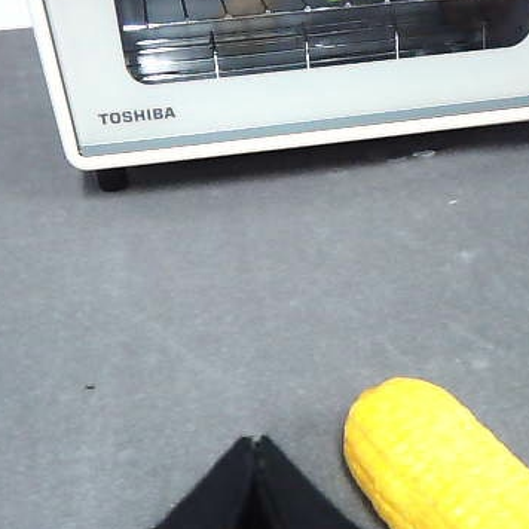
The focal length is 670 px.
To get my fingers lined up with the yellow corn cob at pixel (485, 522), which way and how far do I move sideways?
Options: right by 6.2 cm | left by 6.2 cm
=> right by 6.2 cm
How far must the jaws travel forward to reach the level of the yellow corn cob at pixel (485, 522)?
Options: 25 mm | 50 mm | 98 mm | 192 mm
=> 50 mm
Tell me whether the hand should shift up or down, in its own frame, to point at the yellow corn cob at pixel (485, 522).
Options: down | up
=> down
